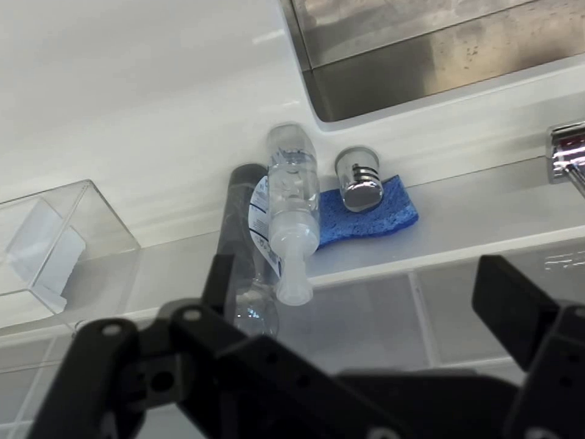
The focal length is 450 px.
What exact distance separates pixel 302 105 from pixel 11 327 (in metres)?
0.417

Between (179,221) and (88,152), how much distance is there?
126 mm

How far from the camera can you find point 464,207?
44.8cm

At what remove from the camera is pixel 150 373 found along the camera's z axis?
0.362 feet

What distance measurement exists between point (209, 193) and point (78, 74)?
0.174 meters

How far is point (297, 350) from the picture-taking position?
1.342 ft

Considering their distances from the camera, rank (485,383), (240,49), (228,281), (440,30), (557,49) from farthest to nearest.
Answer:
(440,30) → (557,49) → (240,49) → (228,281) → (485,383)

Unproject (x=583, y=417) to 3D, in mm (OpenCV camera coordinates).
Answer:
(47, 32, 75)

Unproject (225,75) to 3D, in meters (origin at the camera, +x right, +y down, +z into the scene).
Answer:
(-0.061, -0.131, 0.407)

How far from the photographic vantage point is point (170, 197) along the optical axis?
1.638ft

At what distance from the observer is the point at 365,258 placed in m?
0.435

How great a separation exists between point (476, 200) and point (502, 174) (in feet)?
0.146

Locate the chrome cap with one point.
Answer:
(361, 180)

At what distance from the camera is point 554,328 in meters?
0.110

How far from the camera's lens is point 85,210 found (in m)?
0.499

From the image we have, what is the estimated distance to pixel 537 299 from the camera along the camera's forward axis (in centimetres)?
12.9

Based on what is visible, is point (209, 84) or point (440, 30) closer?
point (209, 84)

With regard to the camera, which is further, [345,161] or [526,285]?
[345,161]
